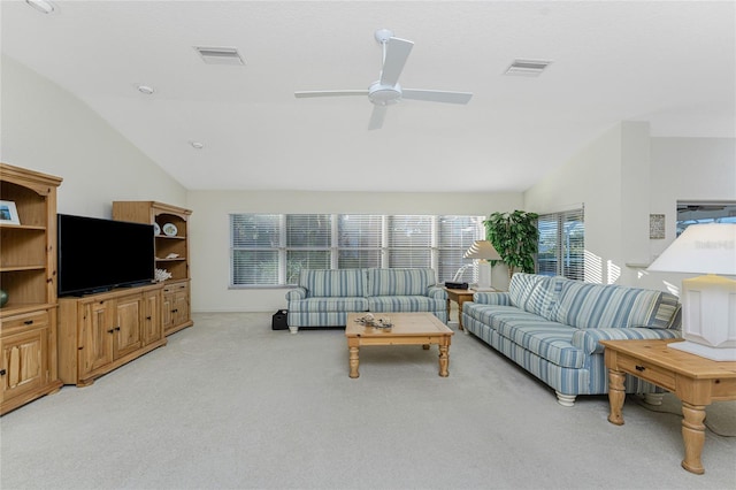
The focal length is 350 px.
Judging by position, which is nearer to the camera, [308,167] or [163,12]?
[163,12]

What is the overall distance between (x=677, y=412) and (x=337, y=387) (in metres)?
2.62

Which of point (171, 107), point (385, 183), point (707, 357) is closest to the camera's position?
point (707, 357)

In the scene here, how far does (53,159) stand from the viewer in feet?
12.0

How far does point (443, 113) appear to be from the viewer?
4.22 metres

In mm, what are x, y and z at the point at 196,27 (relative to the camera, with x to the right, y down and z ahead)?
(-1301, -1650, 2650)

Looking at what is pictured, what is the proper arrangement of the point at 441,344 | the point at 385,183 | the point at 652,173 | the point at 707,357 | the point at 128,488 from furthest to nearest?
the point at 385,183 > the point at 652,173 > the point at 441,344 > the point at 707,357 > the point at 128,488

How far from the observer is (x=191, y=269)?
21.4 ft

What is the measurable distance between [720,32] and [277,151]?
473 centimetres

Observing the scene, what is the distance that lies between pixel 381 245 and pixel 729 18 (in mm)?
5201

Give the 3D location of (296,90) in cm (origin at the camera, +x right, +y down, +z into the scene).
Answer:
(-74, -160, 362)

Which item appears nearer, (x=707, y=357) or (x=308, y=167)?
(x=707, y=357)

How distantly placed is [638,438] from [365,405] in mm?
1822

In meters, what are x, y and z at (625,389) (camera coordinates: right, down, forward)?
(1.89, 1.06, 2.58)

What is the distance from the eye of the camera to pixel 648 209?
172 inches

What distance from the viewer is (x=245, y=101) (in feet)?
13.0

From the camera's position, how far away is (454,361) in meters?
3.73

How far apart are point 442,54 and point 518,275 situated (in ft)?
9.68

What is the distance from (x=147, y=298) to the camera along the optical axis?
4.16m

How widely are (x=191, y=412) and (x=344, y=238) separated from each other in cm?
448

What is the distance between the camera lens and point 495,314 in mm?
4004

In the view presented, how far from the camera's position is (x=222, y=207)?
6574 millimetres

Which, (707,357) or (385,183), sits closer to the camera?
(707,357)
